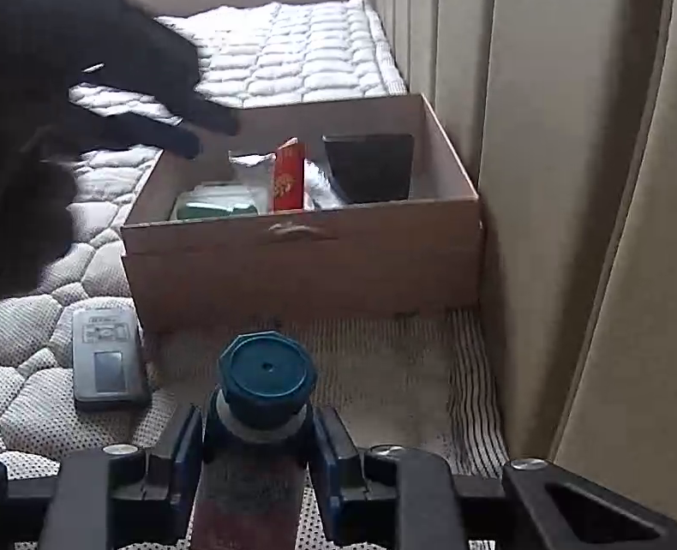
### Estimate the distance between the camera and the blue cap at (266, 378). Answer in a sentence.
The estimated depth of the blue cap at (266, 378) from the camera is 4.7 inches.

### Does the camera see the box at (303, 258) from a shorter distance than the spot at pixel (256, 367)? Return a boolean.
false

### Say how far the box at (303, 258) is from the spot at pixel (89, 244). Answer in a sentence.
distance from the box at (303, 258) to the spot at pixel (89, 244) is roughly 8.1 inches

